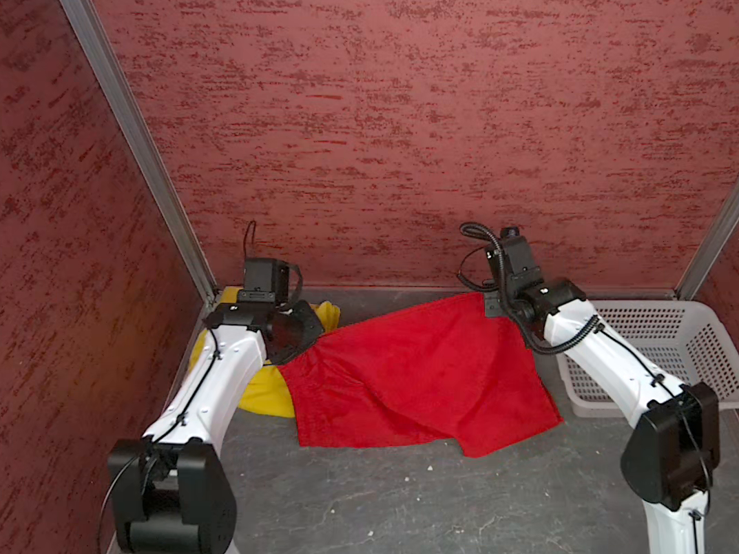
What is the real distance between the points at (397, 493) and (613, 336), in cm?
49.8
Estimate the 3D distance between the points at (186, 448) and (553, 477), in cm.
67.9
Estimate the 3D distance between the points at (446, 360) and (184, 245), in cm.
68.7
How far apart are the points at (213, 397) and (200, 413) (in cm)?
2.4
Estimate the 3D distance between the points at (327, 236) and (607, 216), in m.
0.633
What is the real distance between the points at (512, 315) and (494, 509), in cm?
40.4
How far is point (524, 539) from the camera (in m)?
0.863
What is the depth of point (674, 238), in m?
1.156
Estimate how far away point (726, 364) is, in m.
0.998
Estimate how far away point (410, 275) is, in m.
1.241
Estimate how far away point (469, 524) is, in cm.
87.2
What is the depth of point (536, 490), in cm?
92.4
